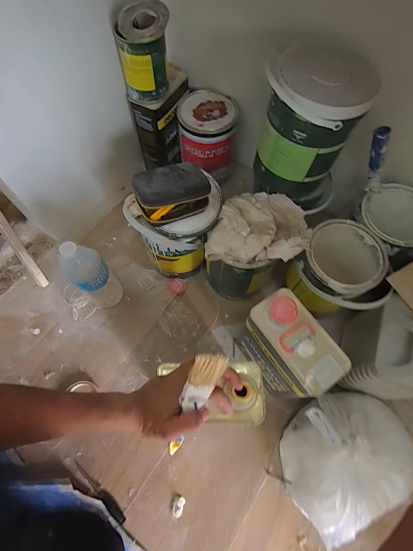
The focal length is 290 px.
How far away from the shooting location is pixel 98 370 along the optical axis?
0.68 metres

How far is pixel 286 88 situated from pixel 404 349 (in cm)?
47.1

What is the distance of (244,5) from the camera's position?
60.7cm

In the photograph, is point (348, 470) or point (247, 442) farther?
point (247, 442)

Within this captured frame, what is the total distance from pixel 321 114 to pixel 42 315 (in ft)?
2.46

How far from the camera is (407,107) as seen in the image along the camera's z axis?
588mm

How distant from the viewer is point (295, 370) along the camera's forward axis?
44.9cm

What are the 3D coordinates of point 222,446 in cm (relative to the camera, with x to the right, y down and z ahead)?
(3.5, 37.1, 61.7)

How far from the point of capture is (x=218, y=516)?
1.865ft

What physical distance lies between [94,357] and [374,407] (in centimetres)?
62.2

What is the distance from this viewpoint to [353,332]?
26.73 inches

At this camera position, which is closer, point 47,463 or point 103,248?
point 47,463

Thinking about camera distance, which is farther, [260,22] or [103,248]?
[103,248]

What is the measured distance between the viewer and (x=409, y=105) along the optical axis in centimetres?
58.5

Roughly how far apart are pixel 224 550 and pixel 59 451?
1.260 ft

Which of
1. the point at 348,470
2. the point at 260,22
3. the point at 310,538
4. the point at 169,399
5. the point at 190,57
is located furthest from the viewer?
the point at 190,57

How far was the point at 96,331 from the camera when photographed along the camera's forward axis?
71.1 cm

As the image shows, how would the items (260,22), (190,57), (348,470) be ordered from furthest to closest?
(190,57), (260,22), (348,470)

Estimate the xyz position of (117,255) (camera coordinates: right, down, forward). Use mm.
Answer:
(-251, -57, 800)

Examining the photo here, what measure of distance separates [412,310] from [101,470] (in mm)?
685

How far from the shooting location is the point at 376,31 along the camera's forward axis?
51.5 centimetres

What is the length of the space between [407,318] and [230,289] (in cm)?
37.2

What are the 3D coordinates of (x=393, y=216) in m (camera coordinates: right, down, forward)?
(0.464, -0.146, 0.708)
